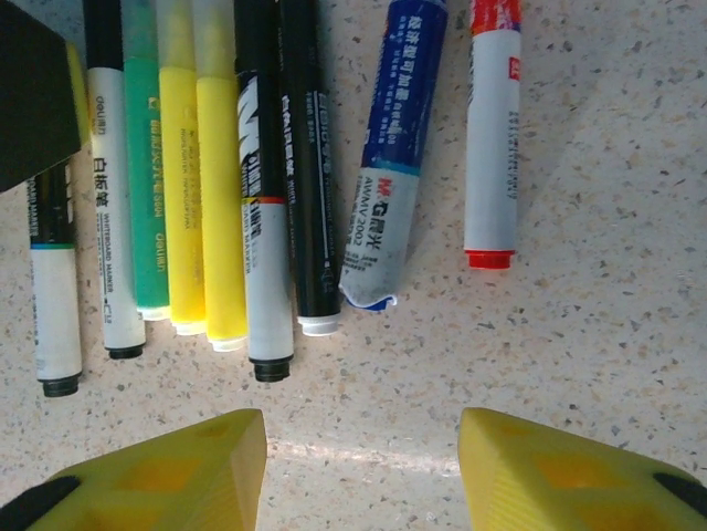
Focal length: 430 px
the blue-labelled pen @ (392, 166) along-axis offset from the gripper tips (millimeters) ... 63
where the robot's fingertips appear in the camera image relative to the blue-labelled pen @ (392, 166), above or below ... below
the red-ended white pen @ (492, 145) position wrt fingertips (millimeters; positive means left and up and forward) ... (-39, 49, 62)
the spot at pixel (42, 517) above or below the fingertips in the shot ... below
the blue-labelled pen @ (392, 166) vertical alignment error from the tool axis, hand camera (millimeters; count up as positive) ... 42
